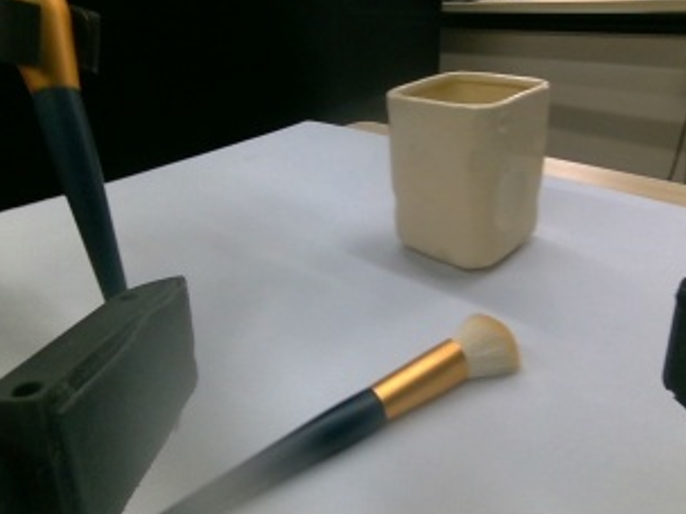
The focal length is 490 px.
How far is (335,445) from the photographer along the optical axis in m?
0.205

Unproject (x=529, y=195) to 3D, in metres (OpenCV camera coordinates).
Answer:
(0.121, -0.040, 0.308)

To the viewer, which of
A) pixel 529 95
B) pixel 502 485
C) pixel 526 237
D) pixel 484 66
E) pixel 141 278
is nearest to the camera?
pixel 502 485

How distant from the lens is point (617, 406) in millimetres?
211

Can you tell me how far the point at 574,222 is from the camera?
14.22 inches

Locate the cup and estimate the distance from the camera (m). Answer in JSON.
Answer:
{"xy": [470, 163], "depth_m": 0.272}

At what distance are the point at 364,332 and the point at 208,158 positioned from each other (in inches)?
15.21

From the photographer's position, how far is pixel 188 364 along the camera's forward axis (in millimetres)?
88

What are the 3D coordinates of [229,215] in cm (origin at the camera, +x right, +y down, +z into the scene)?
(-9.9, -3.7, 44.2)

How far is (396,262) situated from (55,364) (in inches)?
11.26

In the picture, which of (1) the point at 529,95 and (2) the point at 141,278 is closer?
(1) the point at 529,95

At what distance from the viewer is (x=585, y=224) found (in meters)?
0.355

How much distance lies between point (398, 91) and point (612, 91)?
1.314m

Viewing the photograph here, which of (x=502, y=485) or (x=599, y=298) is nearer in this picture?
(x=502, y=485)

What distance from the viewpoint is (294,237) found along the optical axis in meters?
0.392

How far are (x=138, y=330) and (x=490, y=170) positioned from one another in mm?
240

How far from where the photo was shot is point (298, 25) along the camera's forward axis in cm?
107.8

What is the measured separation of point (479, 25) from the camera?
1.203 metres
